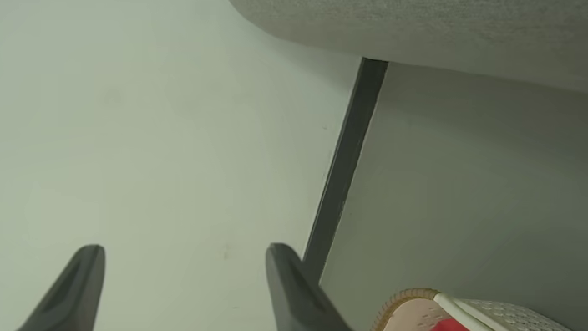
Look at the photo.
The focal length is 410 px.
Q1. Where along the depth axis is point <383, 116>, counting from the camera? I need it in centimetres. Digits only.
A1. 72

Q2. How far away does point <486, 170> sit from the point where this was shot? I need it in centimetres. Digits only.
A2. 56

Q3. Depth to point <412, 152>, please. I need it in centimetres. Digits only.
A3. 66

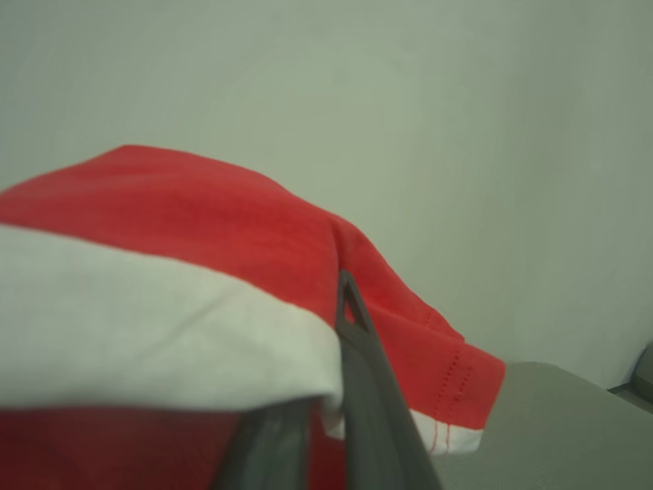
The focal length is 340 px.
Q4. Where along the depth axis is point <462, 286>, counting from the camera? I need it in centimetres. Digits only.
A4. 57

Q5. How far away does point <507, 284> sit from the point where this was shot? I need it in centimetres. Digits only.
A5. 60

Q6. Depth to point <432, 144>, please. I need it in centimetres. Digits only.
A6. 48

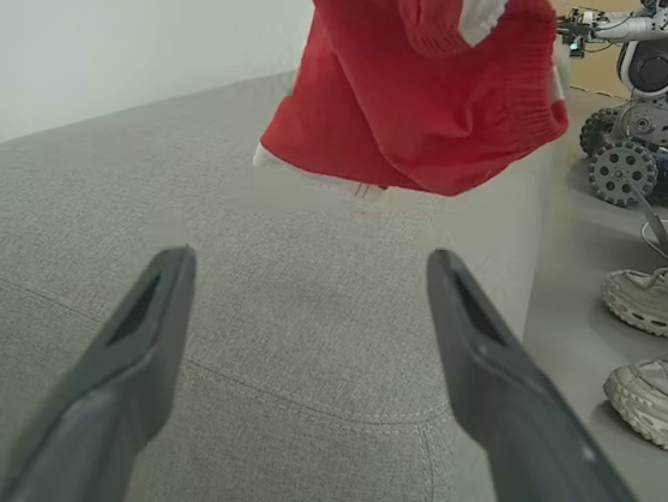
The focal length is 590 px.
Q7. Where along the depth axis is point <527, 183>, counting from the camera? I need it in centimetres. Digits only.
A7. 74

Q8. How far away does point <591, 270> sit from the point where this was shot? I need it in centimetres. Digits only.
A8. 125

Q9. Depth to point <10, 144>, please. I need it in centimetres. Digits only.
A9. 53

